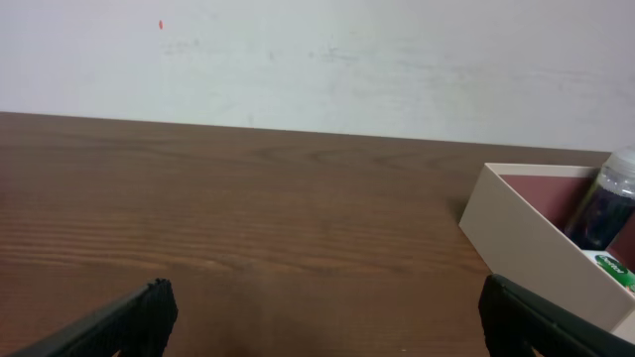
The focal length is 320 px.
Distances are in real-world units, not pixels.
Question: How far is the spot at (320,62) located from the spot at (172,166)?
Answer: 29 cm

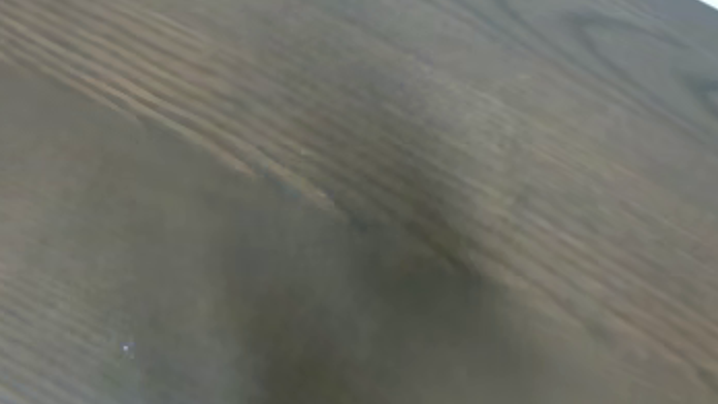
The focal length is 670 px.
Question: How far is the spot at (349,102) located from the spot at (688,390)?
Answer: 29 cm

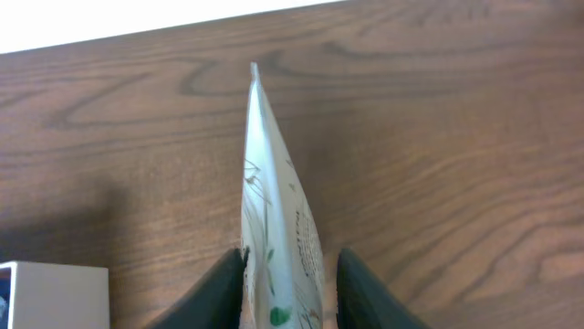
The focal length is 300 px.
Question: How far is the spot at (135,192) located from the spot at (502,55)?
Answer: 42 cm

